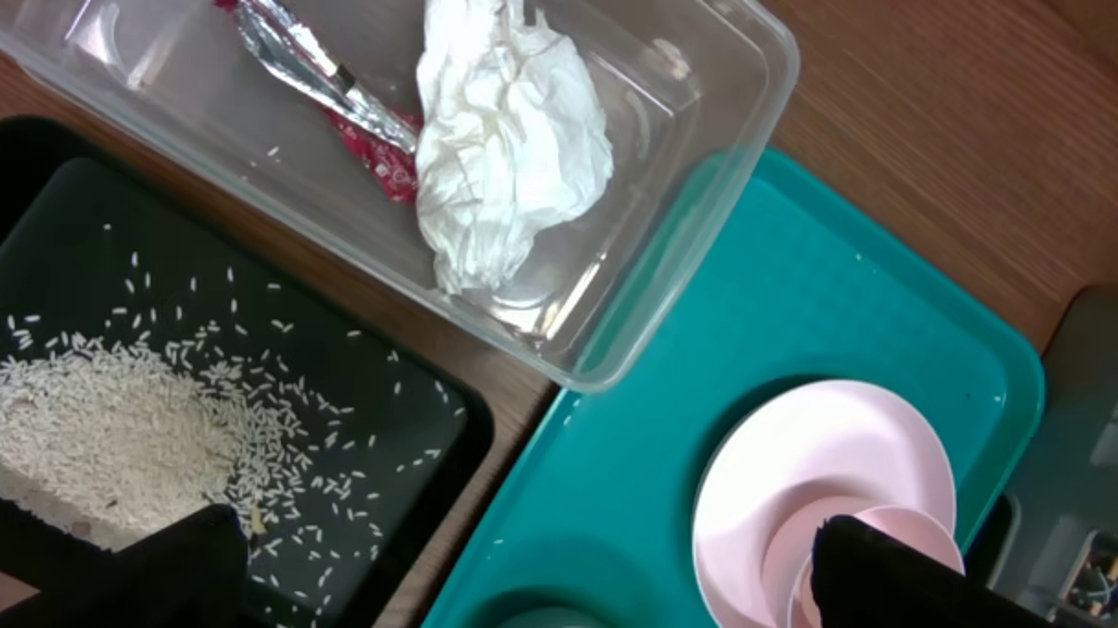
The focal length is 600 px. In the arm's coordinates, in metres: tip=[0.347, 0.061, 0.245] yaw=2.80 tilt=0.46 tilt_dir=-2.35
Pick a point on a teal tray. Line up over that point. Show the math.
Teal tray: at (814, 302)
Spot straight below the gripper: (440, 368)
Gap right in the picture ≈ 0.239 m
Gap up in the picture ≈ 0.041 m
Picture right, in the arm's axes = (cos(yaw), sin(yaw)) = (cos(2.80), sin(2.80)) = (-0.942, 0.335)
Picture up, in the arm's axes = (-sin(yaw), cos(yaw)) = (-0.335, -0.942)
Move = gap right × picture right + gap up × picture up = 0.239 × (-0.942, 0.335) + 0.041 × (-0.335, -0.942) = (-0.239, 0.041) m
Goal = tip + move = (0.347, 0.061) + (-0.239, 0.041) = (0.108, 0.102) m
Length of the move = √((-0.239)² + 0.041²) = 0.242 m
Lined up already (within 0.02 m)? 0.242 ≥ 0.02, so no
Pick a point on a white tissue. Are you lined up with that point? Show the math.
White tissue: at (513, 149)
Spot straight below the gripper: (440, 368)
Gap right in the picture ≈ 0.032 m
Gap up in the picture ≈ 0.113 m
Picture right, in the arm's axes = (cos(yaw), sin(yaw)) = (cos(2.80), sin(2.80)) = (-0.942, 0.335)
Picture up, in the arm's axes = (-sin(yaw), cos(yaw)) = (-0.335, -0.942)
Move = gap right × picture right + gap up × picture up = 0.032 × (-0.942, 0.335) + 0.113 × (-0.335, -0.942) = (-0.068, -0.096) m
Goal = tip + move = (0.347, 0.061) + (-0.068, -0.096) = (0.279, -0.035) m
Length of the move = √((-0.068)² + (-0.096)²) = 0.118 m
Lined up (within 0.02 m)? 0.118 ≥ 0.02, so no
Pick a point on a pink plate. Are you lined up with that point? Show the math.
Pink plate: at (838, 439)
Spot straight below the gripper: (440, 368)
Gap right in the picture ≈ 0.255 m
Gap up in the picture ≈ -0.048 m
Picture right, in the arm's axes = (cos(yaw), sin(yaw)) = (cos(2.80), sin(2.80)) = (-0.942, 0.335)
Picture up, in the arm's axes = (-sin(yaw), cos(yaw)) = (-0.335, -0.942)
Move = gap right × picture right + gap up × picture up = 0.255 × (-0.942, 0.335) + (-0.048) × (-0.335, -0.942) = (-0.224, 0.131) m
Goal = tip + move = (0.347, 0.061) + (-0.224, 0.131) = (0.123, 0.192) m
Length of the move = √((-0.224)² + 0.131²) = 0.259 m
Lined up (within 0.02 m)? 0.259 ≥ 0.02, so no
